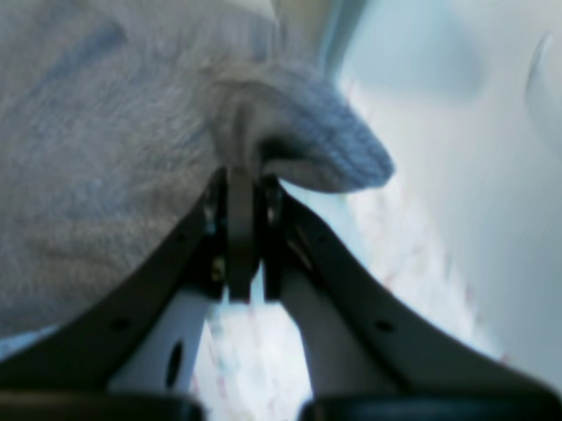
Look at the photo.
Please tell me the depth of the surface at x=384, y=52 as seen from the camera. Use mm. 362 millimetres.
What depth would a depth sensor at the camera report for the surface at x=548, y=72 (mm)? 364 millimetres.
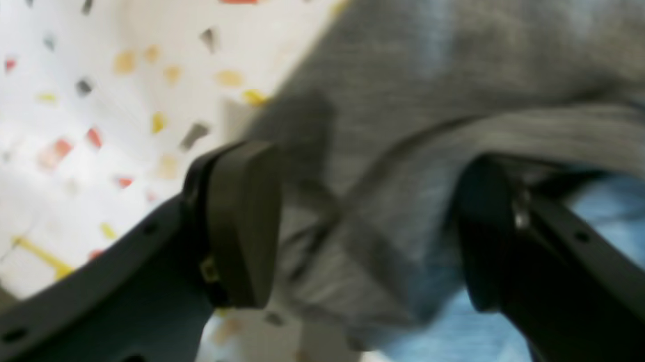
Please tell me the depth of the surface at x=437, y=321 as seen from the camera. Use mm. 127 millimetres.
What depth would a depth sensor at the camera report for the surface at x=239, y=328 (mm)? 172 millimetres.
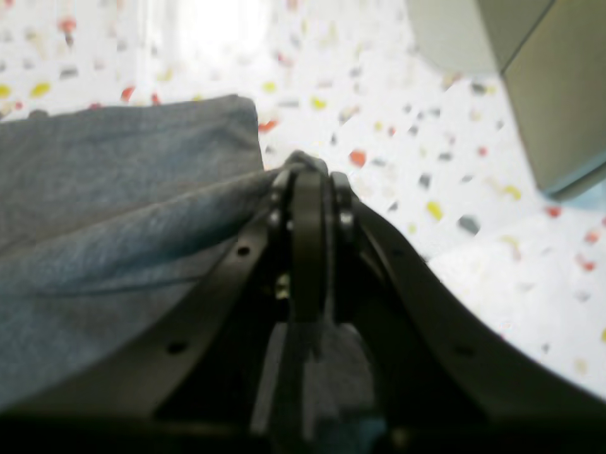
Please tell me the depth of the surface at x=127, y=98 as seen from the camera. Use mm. 236 millimetres.
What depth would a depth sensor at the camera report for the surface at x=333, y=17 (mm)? 269 millimetres.
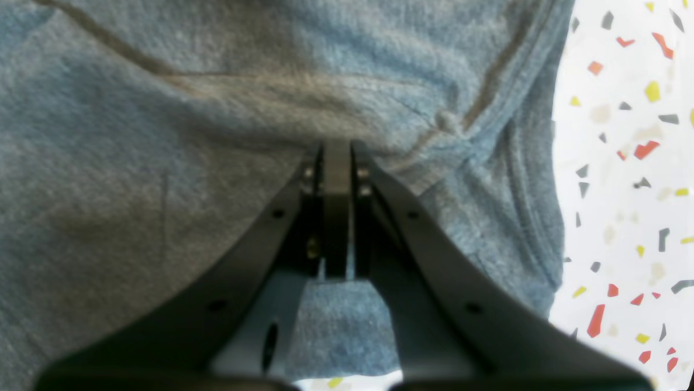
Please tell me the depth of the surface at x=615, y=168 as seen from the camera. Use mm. 183 millimetres.
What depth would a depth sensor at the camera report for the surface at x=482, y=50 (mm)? 161 millimetres.
